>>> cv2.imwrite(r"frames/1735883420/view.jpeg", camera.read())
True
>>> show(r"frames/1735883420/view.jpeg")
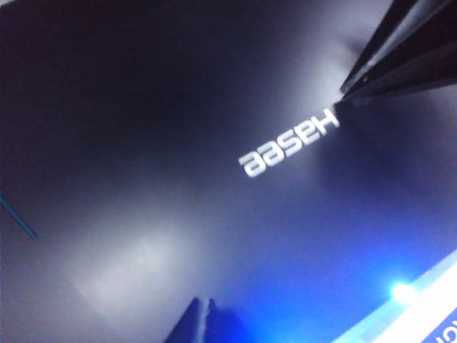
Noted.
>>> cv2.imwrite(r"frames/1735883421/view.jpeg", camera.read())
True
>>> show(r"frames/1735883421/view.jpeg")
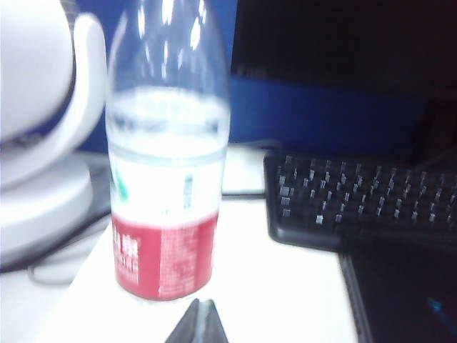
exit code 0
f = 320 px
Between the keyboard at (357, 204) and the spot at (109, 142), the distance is 26.2 centimetres.
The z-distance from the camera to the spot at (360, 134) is 51.0 centimetres.
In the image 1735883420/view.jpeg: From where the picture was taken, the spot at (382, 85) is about 12.0 centimetres away.
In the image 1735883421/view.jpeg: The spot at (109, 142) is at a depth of 16.1 centimetres.
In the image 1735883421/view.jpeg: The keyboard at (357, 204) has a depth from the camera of 33.6 centimetres.
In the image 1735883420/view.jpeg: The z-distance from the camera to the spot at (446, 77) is 10.1 centimetres.
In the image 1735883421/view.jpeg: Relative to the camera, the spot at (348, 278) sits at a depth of 25.6 centimetres.
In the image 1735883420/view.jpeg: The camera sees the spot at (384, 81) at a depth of 11.9 centimetres.
